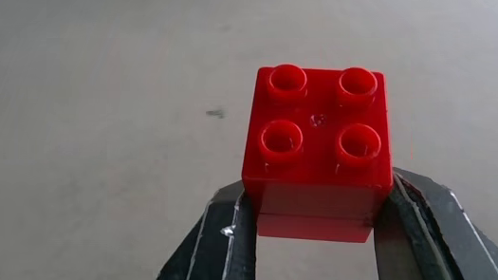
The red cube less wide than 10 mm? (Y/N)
N
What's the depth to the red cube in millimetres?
81
